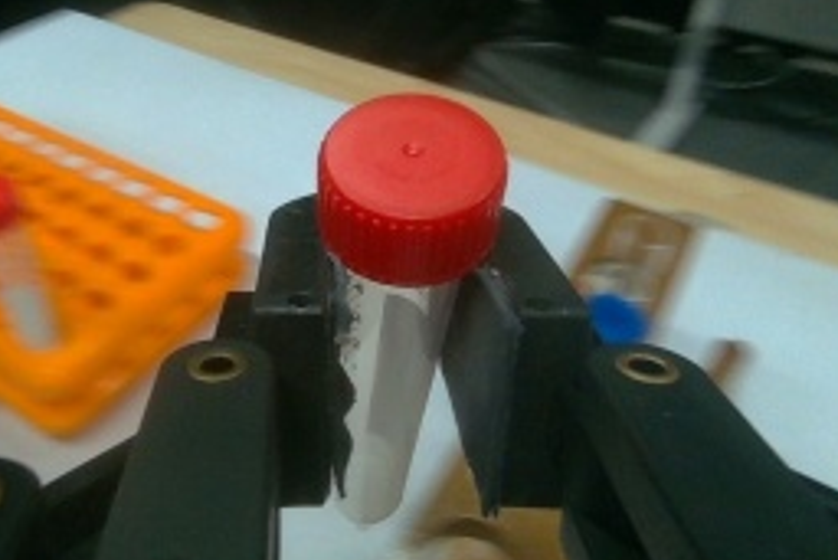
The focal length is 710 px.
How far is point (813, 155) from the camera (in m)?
1.571
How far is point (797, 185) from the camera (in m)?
1.488
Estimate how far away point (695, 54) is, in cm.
156.6
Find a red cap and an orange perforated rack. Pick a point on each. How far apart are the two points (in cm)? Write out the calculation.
Red cap: at (414, 162), depth ≈ 7.7 cm
Orange perforated rack: at (135, 240), depth ≈ 32.2 cm
Difference across the image ≈ 9.5 cm
Depth difference = 32.2 − 7.7 = 24.5 cm
Distance = √(difference across the image² + depth difference²) = √(9.5² + 24.5²) = 26.3 cm
